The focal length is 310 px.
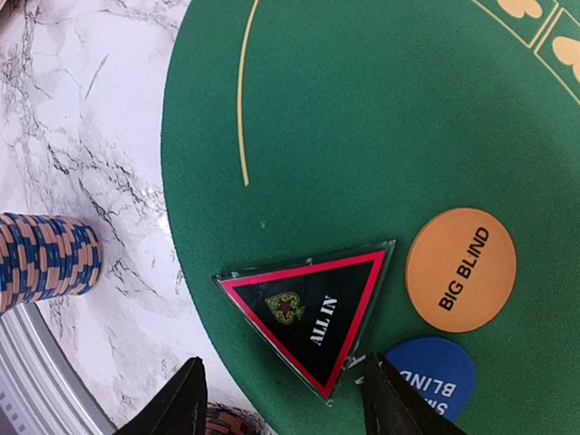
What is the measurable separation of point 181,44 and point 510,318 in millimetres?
196

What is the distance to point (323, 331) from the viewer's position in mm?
111

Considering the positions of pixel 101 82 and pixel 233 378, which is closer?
pixel 233 378

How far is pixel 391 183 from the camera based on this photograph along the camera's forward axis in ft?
0.375

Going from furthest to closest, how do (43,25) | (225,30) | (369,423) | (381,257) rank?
(43,25) > (225,30) > (381,257) > (369,423)

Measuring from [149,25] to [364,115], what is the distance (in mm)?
125

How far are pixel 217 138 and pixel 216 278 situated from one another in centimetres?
5.8

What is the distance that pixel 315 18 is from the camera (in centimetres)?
12.2

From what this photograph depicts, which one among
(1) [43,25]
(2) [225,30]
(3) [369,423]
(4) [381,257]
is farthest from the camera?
(1) [43,25]

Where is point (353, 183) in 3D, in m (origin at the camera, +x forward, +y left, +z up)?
(0.117, -0.027, 0.012)

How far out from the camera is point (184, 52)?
0.132m

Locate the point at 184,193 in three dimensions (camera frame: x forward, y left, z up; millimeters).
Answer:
(128, 42, 9)

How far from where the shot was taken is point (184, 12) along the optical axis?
0.136m

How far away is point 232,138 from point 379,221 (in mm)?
68

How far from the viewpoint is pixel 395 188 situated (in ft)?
0.374

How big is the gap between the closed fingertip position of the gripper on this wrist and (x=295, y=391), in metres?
0.032

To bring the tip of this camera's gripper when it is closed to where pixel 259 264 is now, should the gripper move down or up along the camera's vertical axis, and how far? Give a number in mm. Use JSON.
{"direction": "up", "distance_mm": 33}

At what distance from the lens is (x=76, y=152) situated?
0.467 feet

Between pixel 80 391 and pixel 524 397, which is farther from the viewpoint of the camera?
pixel 80 391

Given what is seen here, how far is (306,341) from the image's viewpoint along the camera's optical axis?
11.1 centimetres

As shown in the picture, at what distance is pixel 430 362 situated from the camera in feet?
0.342

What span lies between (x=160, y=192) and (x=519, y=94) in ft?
0.555

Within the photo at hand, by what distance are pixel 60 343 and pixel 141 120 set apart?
5.40 inches

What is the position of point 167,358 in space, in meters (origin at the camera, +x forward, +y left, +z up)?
(0.129, 0.054, -0.067)

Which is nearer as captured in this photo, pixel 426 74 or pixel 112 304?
pixel 426 74

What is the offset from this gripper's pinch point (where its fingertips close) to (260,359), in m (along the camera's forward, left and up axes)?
(0.026, 0.010, -0.008)

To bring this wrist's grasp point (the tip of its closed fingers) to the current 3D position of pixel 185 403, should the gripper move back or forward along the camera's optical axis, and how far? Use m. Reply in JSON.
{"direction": "back", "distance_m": 0.023}
